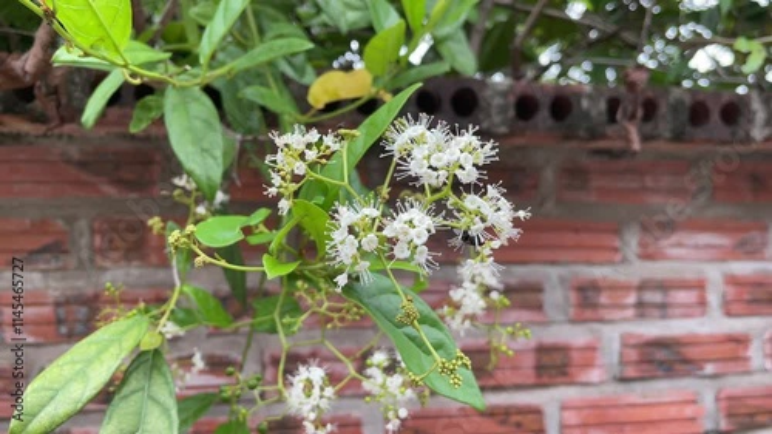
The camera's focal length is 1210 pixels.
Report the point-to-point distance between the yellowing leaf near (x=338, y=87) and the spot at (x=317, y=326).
Around 163 mm

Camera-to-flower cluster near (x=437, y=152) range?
Around 579 mm

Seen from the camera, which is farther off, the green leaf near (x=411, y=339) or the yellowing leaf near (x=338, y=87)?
The yellowing leaf

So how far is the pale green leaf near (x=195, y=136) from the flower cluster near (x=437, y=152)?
Around 144 mm

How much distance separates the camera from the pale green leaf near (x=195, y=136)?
Around 646 mm

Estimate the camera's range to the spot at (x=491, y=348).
Around 781 mm

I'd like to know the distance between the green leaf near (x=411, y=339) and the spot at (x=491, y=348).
Around 196 mm

